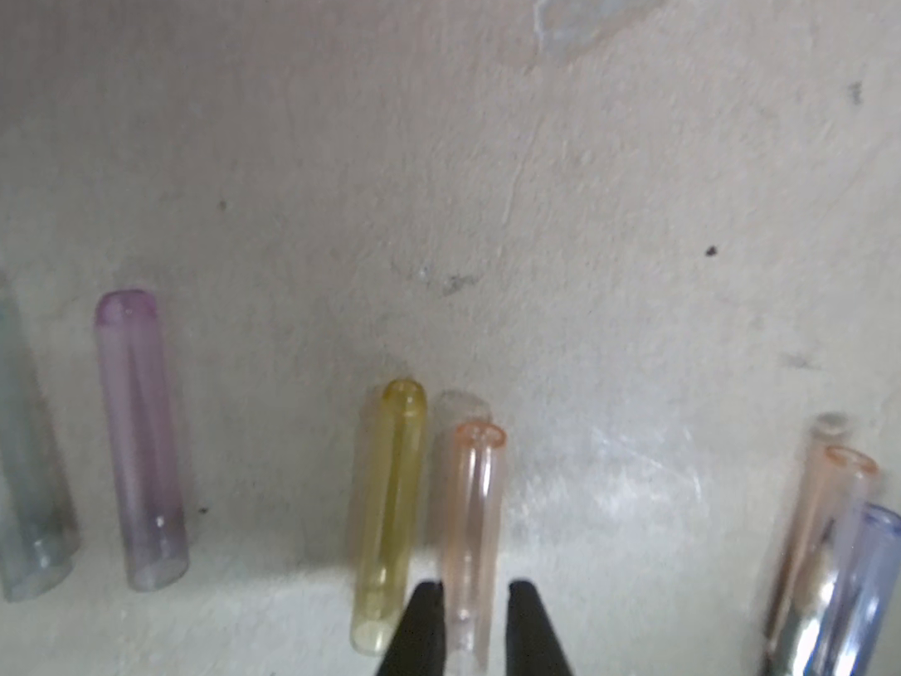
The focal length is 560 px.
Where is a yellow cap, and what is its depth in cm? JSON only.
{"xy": [387, 513], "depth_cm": 10.7}
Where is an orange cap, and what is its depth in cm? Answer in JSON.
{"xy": [471, 546], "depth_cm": 11.0}
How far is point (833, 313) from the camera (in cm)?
11.3
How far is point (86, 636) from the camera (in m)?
0.105
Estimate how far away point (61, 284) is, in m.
0.094
